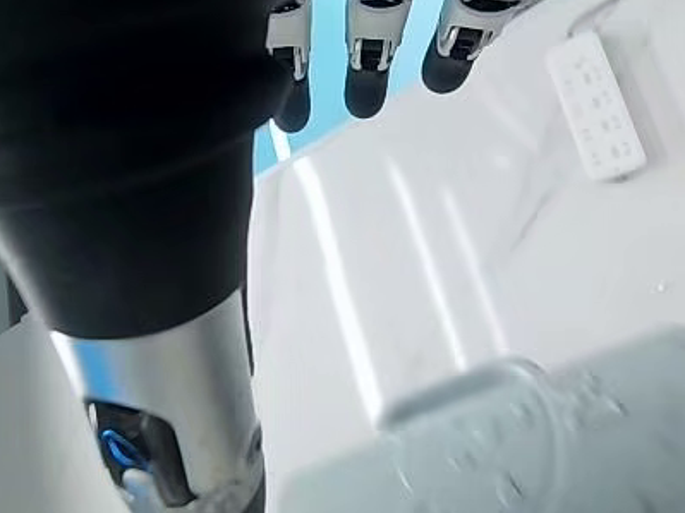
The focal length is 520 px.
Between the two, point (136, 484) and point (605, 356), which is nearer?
point (136, 484)

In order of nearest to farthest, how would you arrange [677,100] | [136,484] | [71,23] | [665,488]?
[71,23]
[136,484]
[665,488]
[677,100]

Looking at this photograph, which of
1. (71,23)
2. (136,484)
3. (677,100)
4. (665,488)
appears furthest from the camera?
(677,100)

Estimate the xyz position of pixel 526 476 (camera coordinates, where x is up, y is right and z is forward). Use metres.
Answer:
(-0.044, 0.036, 0.112)

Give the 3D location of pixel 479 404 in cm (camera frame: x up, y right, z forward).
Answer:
(-3.4, 3.1, 12.8)

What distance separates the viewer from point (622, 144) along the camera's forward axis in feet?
2.309

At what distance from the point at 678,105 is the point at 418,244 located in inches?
13.36

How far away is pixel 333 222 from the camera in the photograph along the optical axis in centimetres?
87.8

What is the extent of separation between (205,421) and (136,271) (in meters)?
0.026

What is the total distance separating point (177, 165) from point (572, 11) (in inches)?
32.16

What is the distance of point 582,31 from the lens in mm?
734

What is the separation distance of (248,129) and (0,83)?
1.11 inches

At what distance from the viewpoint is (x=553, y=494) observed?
0.354ft

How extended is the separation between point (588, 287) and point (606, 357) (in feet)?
1.985

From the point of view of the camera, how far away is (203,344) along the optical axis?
66 mm

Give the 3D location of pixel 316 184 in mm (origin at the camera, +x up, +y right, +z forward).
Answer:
(125, -46, 904)

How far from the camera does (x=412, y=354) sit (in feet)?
2.579

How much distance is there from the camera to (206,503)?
0.077 metres

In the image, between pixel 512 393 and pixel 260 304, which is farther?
pixel 260 304

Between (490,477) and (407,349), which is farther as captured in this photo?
(407,349)

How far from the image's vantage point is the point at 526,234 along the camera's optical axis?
73.6cm

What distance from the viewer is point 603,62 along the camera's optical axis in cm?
72.2
